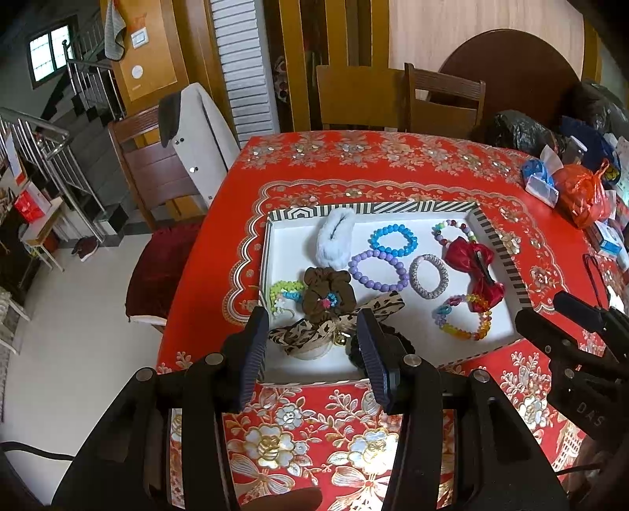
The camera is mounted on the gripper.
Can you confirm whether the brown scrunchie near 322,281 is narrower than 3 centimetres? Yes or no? No.
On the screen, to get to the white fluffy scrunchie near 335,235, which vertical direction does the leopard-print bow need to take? up
